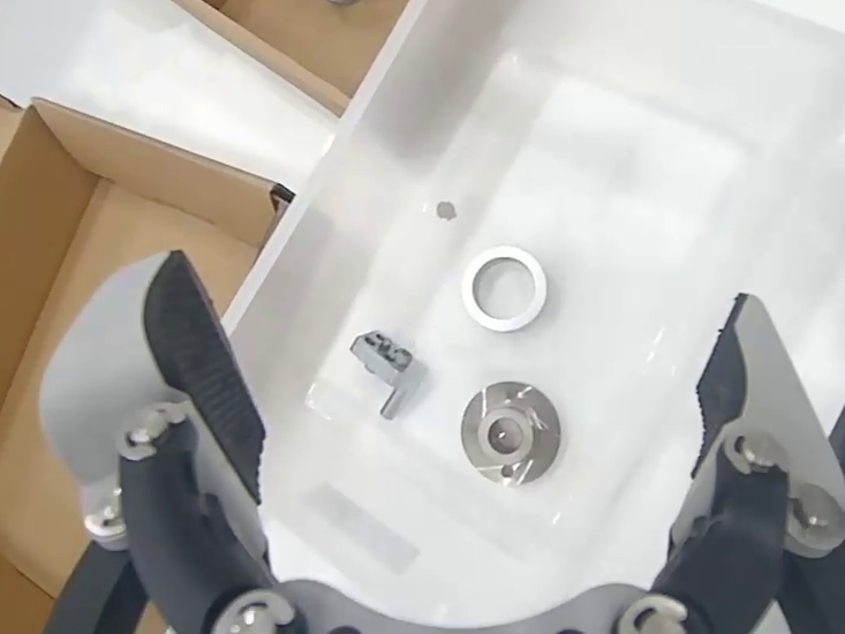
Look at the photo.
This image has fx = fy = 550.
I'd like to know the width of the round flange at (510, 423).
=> ~2.2 inches.
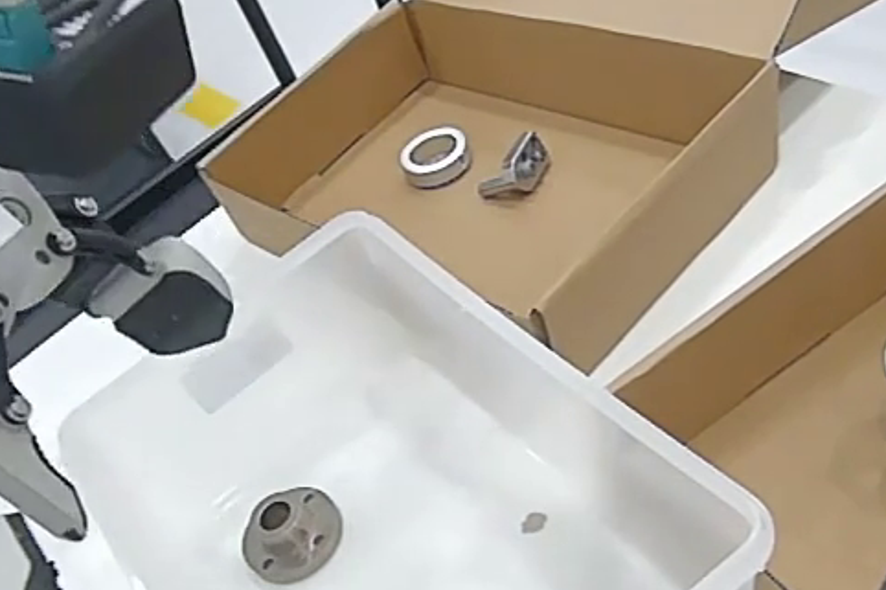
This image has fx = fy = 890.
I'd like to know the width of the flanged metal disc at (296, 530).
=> ~2.0 inches.
